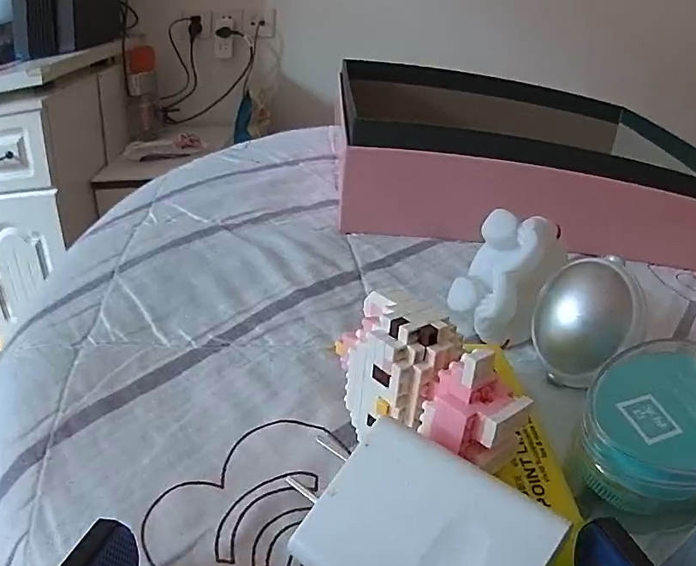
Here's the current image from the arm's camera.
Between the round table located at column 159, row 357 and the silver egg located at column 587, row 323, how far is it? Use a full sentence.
The Euclidean distance from the silver egg located at column 587, row 323 to the round table located at column 159, row 357 measures 0.146 meters.
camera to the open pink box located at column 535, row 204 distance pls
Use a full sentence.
The camera is separated from the open pink box located at column 535, row 204 by 0.266 meters.
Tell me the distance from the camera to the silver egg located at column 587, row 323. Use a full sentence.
The distance between the lens and the silver egg located at column 587, row 323 is 0.165 meters.
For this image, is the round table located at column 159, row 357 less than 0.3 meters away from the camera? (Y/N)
Y
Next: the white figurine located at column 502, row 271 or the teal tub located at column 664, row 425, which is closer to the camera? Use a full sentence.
Comparing the white figurine located at column 502, row 271 and the teal tub located at column 664, row 425, the smaller distance from the camera belongs to the teal tub.
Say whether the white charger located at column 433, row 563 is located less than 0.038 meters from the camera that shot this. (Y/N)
N
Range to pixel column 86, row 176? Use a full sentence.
The camera depth at pixel column 86, row 176 is 1.095 meters.
